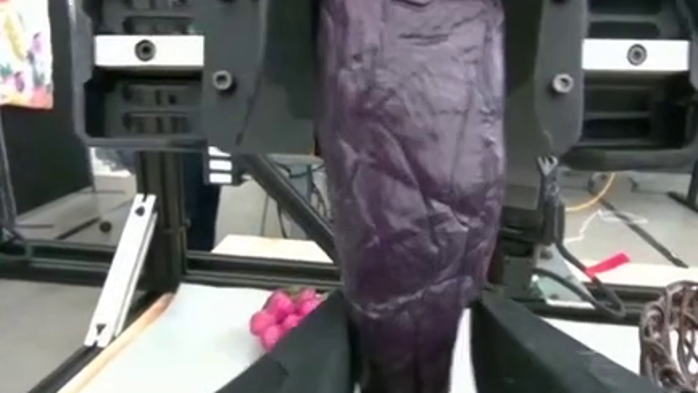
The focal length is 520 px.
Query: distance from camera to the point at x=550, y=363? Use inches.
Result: Somewhere near 3 in.
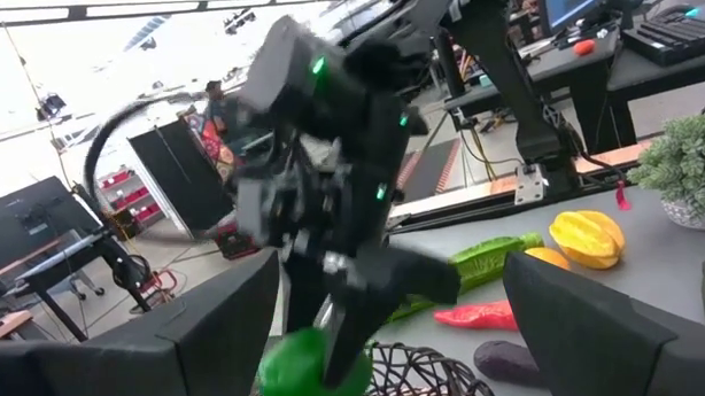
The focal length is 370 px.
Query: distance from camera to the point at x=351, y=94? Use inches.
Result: Somewhere near 10 in.
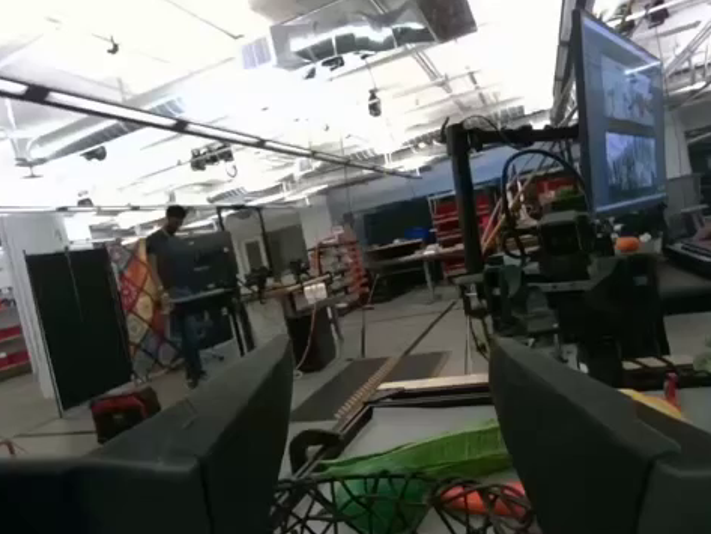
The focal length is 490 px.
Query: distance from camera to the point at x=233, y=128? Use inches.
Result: Somewhere near 179 in.
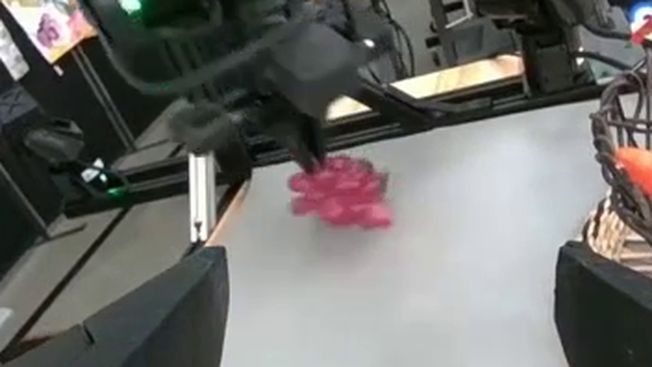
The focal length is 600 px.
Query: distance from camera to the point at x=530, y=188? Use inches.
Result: Somewhere near 19 in.
